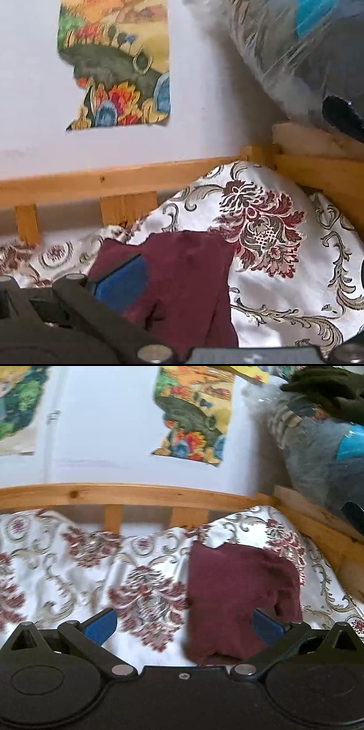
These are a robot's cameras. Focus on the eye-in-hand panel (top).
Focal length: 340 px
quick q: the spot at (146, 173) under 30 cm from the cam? no
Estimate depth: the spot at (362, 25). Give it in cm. 30.4 cm
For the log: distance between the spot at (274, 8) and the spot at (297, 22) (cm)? 6.6 cm
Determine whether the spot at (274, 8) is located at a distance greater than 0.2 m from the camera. yes
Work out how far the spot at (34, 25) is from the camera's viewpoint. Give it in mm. 673 mm
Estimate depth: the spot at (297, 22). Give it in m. 0.434 m
